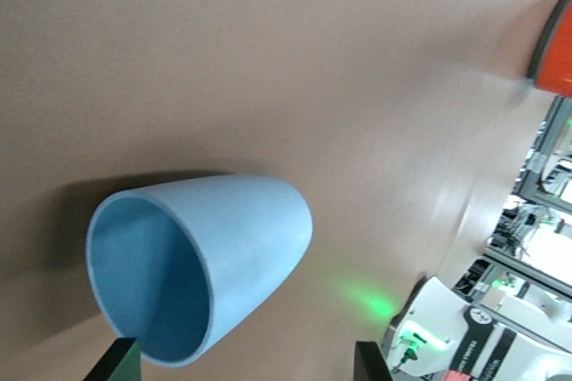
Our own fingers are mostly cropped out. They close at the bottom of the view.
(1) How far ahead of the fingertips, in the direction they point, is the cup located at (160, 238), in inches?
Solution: about 2.6 in
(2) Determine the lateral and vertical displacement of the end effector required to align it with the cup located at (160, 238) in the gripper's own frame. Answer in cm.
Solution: 4.6 cm left, then 3.7 cm up
